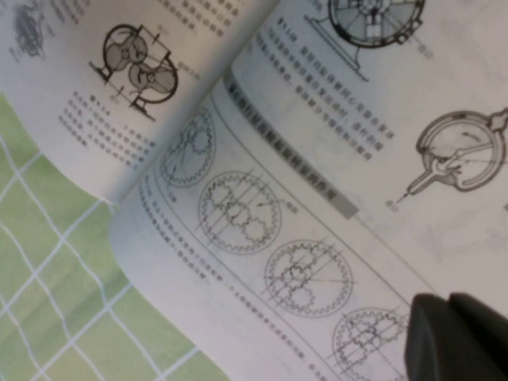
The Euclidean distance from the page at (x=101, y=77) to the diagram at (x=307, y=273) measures 5.2 inches.
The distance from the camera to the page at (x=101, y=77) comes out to 9.0 inches.
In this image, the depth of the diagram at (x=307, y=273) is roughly 7.8 inches.
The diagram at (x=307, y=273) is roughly 1.4 inches across.
